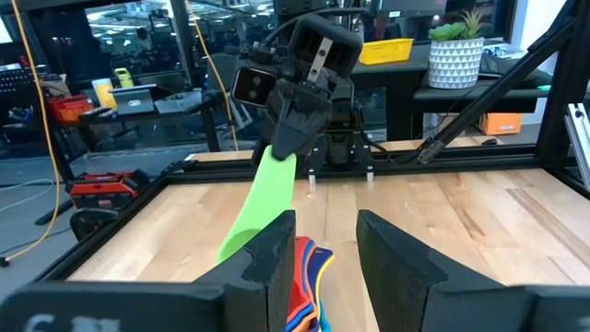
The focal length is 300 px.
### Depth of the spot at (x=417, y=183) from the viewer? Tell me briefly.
Close to 0.52 metres.

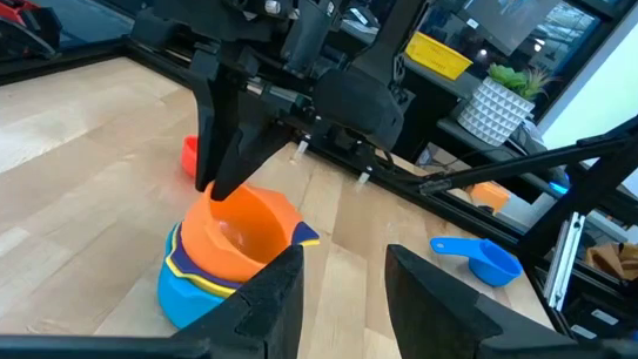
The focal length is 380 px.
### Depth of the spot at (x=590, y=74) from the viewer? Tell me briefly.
Close to 2.95 metres.

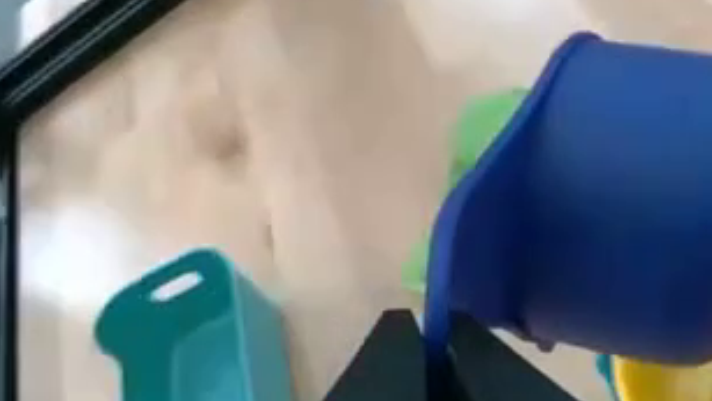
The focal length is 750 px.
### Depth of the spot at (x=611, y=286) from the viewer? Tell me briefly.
Close to 0.12 metres.

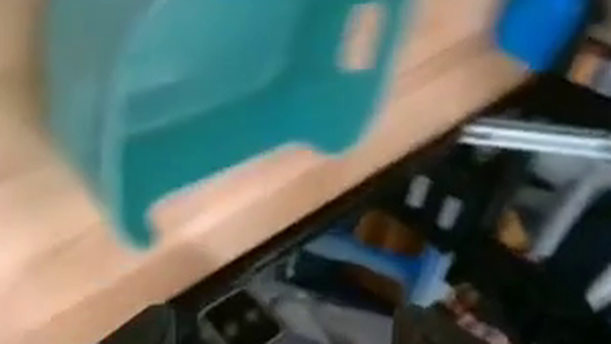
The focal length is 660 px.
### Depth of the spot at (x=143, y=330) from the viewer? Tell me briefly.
Close to 0.09 metres.

